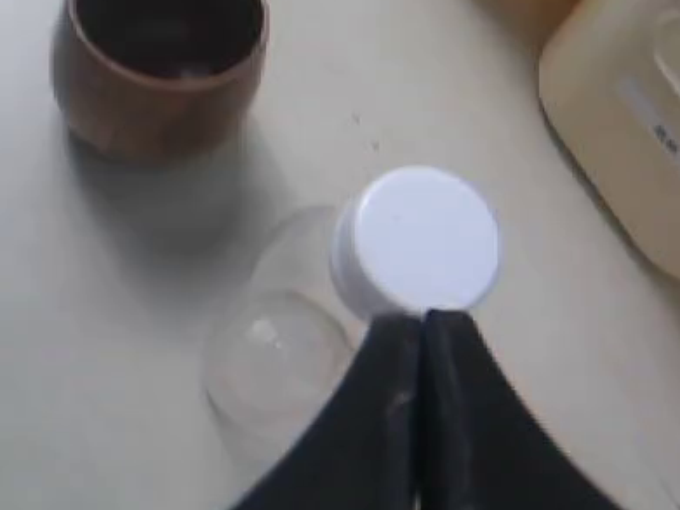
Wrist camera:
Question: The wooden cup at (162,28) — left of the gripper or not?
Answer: yes

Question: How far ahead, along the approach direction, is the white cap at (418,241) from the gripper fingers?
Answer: 7.9 cm

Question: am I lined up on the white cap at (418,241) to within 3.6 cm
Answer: yes

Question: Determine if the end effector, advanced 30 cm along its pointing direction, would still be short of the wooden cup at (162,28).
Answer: no

